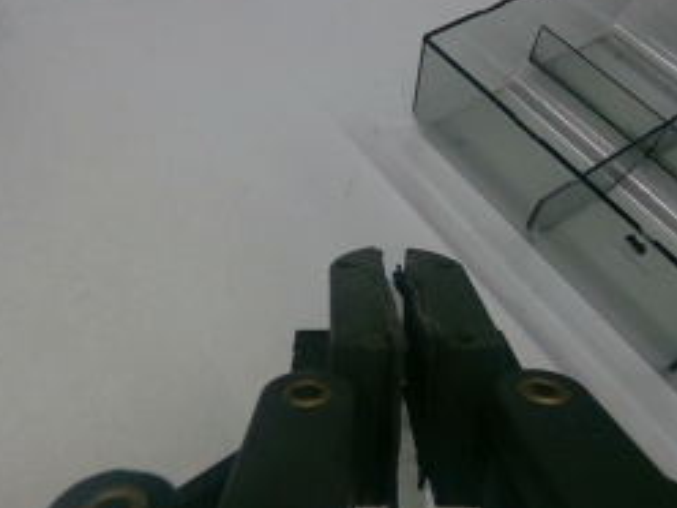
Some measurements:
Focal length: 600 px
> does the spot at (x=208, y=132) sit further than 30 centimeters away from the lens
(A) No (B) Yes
A
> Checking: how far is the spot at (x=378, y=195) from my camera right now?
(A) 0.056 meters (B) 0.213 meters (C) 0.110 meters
B
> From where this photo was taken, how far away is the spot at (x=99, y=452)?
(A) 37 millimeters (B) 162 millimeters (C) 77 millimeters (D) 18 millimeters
B
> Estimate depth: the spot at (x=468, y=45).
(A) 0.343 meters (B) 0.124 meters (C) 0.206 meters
C
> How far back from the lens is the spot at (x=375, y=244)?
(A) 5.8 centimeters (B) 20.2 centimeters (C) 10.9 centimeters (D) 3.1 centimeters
B
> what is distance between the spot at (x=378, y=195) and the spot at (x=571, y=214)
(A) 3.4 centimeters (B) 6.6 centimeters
B
